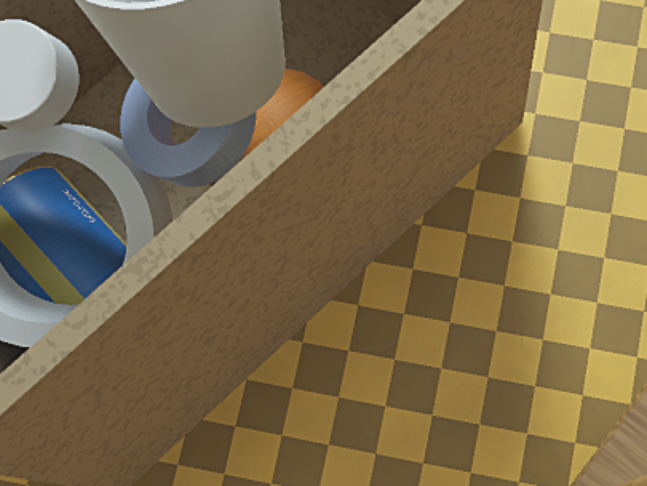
Query: dist the cylinder at (19, 75) to the spot at (34, 277)? (Unit: cm)
Result: around 12.7 cm
Query: Camera-to-cylinder at (19, 75) range? (Unit: cm)
Result: around 49.2 cm
Query: What depth does the camera see the spot at (232, 210) at? (Unit: cm)
Result: around 42.0 cm
Query: Guess how far the spot at (202, 322) is from the lens. (Unit: cm)
Result: around 49.4 cm
Query: depth check: the spot at (26, 95) vs the spot at (226, 381), which is farther
Result: the spot at (226, 381)
